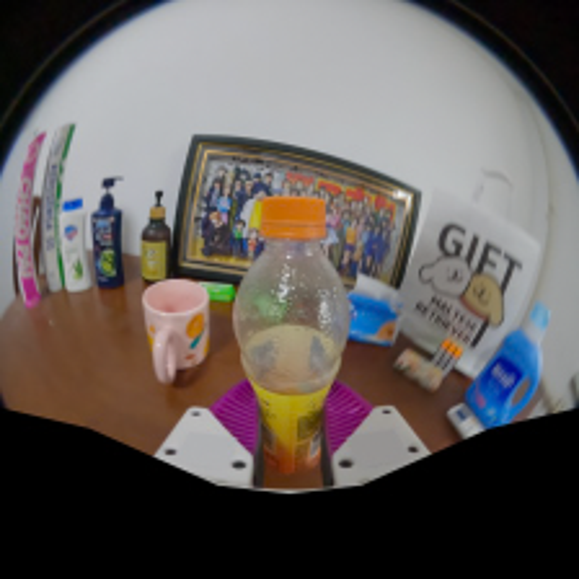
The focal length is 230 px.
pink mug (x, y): (174, 329)
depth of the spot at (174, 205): 535 mm
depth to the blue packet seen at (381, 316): 433 mm
